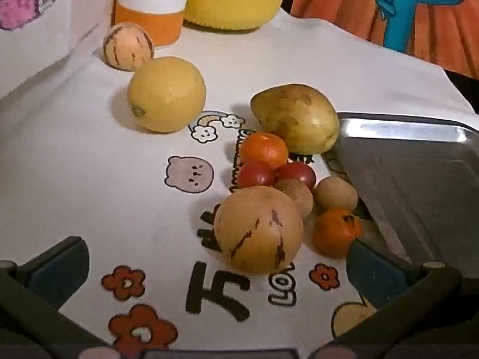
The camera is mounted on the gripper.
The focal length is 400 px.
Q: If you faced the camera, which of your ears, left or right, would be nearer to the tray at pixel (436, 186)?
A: left
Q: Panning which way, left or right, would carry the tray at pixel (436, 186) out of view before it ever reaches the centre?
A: left
